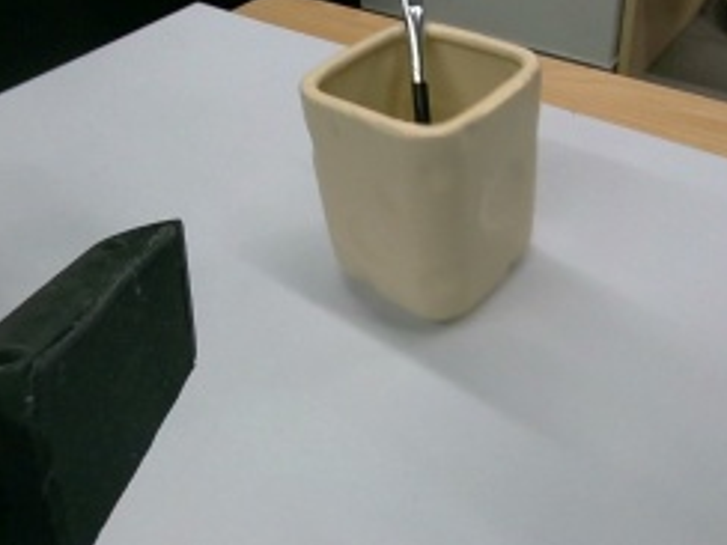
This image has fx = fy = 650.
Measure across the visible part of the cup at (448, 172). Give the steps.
Physical size ≈ 9.4 cm
Opposite edges: (317, 172), (534, 172)
Size in the image = 534 - 317 = 217 px
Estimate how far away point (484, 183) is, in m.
0.254
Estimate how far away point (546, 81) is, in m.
0.499
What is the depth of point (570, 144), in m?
0.399
